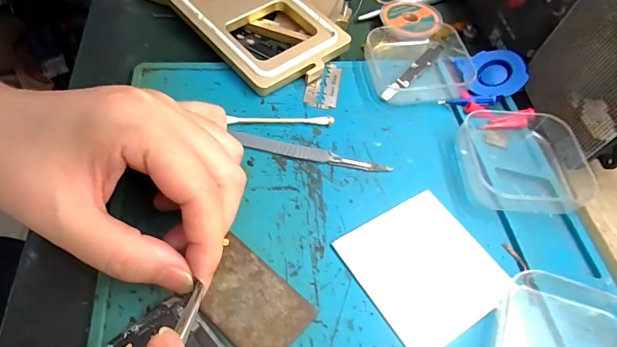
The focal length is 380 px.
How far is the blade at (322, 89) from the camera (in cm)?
25.1
